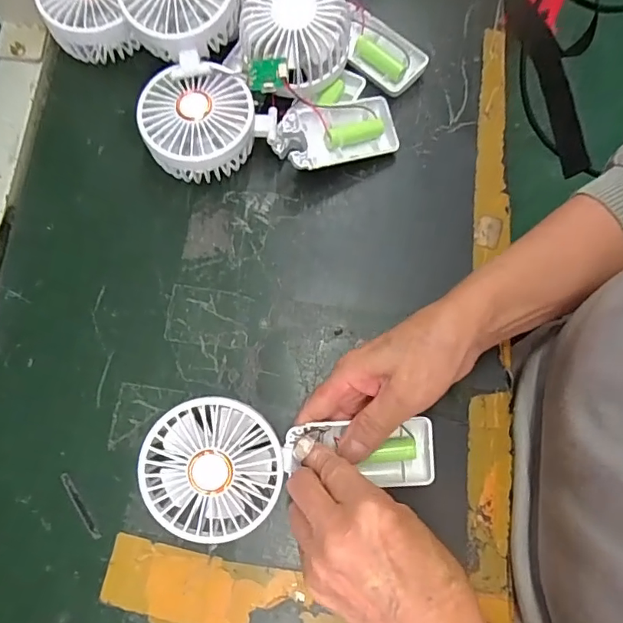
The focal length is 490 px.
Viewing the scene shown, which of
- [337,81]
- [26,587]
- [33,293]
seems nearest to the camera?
[26,587]

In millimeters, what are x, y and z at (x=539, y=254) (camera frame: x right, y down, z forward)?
(142, -34, 316)

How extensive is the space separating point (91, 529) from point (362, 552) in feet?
0.655

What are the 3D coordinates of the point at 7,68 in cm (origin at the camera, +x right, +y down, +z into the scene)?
(-25.9, -20.3, 42.0)

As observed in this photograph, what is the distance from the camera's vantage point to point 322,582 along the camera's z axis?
9.23 inches

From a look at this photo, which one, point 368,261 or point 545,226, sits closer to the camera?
point 545,226

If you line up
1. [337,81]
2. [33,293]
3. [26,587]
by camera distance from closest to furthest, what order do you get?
[26,587] < [33,293] < [337,81]

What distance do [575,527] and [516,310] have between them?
13.0 centimetres

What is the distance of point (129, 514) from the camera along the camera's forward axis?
1.053 ft

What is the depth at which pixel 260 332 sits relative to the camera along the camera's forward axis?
0.367m

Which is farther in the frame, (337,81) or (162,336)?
(337,81)

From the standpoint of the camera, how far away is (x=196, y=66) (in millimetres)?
381

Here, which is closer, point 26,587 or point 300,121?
point 26,587

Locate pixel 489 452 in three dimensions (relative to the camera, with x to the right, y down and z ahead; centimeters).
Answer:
(12.4, 10.1, 34.1)

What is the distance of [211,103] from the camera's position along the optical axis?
1.255ft

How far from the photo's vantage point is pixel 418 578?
0.228 m

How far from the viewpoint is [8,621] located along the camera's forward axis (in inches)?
11.62

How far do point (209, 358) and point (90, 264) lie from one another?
0.407 feet

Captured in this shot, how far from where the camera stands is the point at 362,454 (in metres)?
0.296

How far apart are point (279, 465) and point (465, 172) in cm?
28.6

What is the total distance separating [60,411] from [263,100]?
288 millimetres

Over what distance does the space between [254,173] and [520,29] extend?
30.6 cm

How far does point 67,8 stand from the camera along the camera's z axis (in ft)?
1.337
